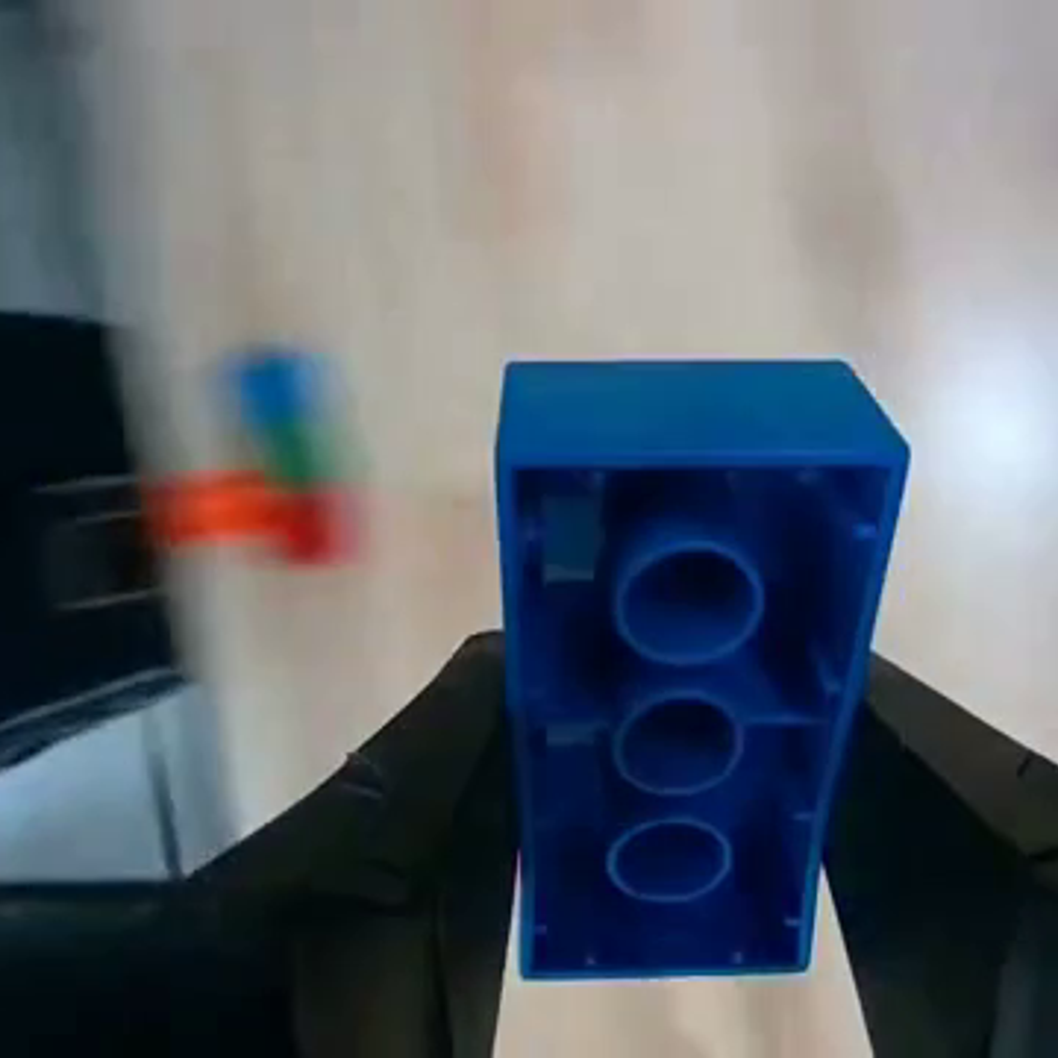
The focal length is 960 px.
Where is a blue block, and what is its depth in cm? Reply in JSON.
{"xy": [700, 480], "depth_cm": 7.9}
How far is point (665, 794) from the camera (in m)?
0.09
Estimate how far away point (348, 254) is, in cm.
38.6
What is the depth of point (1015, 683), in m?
0.26
